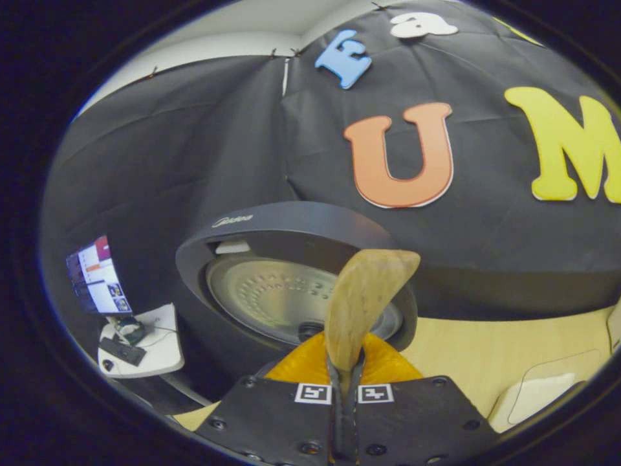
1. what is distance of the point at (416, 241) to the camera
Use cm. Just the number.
51.2
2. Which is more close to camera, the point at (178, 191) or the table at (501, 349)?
table at (501, 349)
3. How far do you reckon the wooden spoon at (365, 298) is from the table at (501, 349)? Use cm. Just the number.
48.1
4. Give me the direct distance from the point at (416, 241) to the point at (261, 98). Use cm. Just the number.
93.4
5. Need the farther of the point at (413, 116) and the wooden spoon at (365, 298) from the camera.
point at (413, 116)
